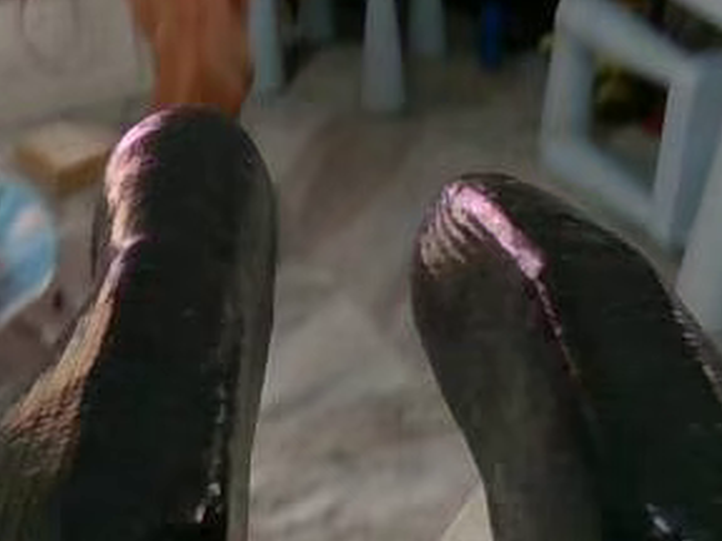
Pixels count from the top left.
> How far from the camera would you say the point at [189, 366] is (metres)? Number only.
0.064
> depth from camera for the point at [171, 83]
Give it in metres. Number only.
1.157
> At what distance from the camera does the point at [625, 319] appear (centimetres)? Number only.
7.3
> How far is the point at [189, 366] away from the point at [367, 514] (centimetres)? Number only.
106.7
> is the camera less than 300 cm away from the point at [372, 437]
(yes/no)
yes
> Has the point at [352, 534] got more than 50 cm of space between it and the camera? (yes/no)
yes
